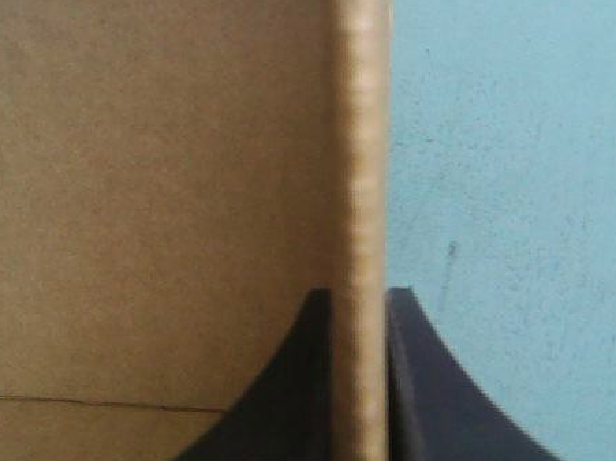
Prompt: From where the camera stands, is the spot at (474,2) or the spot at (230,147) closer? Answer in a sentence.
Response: In the depth comparison of the spot at (474,2) and the spot at (230,147), the closer one is the spot at (230,147).

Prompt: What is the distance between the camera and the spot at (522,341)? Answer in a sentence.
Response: In this image, the depth of the spot at (522,341) is roughly 42.1 centimetres.

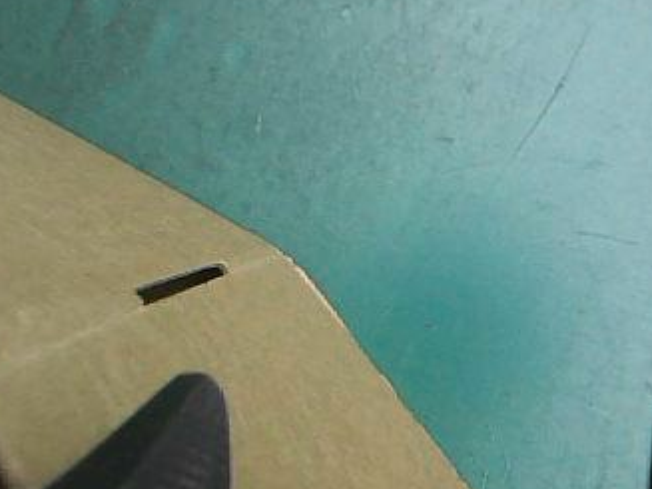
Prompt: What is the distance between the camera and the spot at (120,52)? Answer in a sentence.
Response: In this image, the depth of the spot at (120,52) is roughly 30.2 centimetres.

